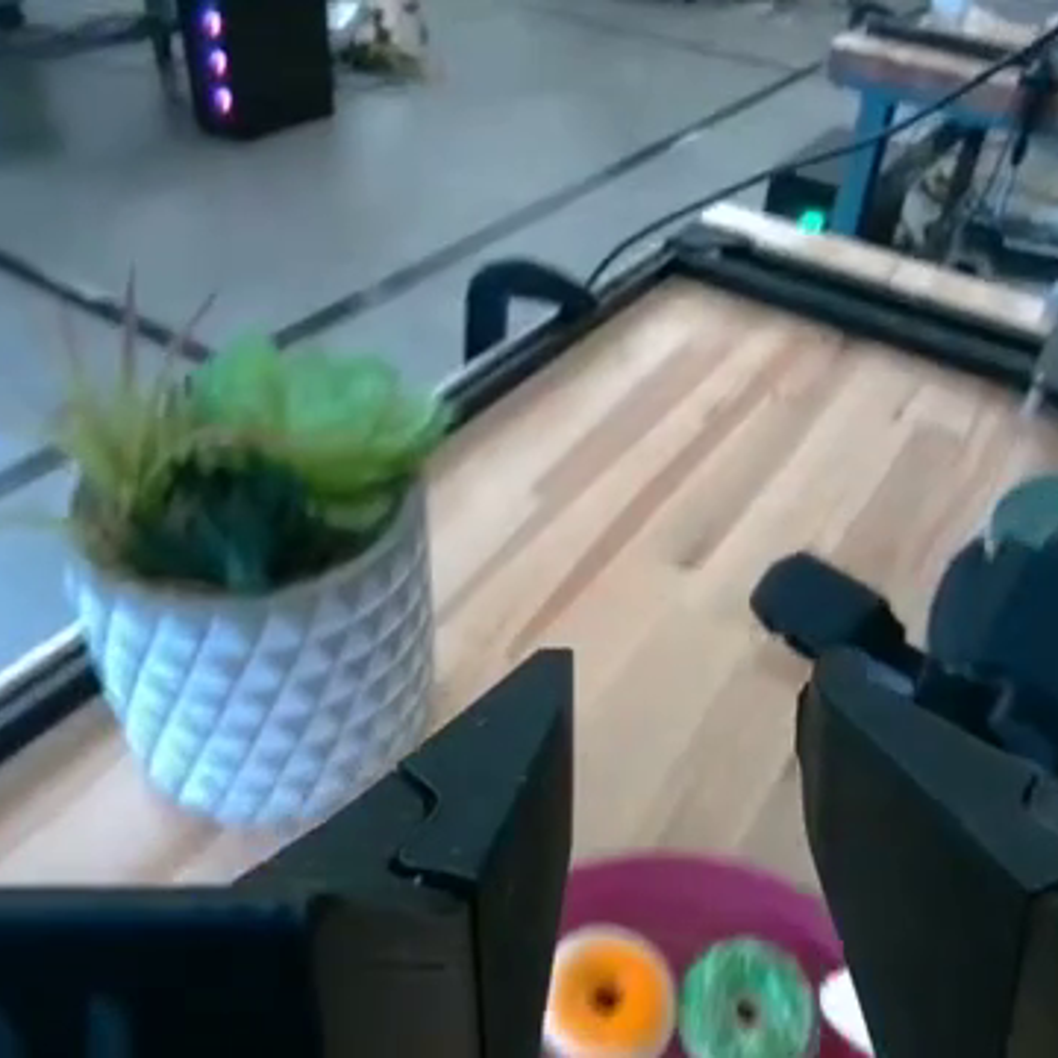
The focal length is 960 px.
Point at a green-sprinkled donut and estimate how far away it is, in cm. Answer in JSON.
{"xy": [747, 1009], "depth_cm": 33.4}
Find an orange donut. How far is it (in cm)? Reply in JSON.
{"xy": [612, 980], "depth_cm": 33.7}
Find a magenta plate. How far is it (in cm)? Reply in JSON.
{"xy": [689, 900], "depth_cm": 36.3}
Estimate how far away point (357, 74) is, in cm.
434.2
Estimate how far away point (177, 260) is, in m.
2.813
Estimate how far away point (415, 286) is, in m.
2.816
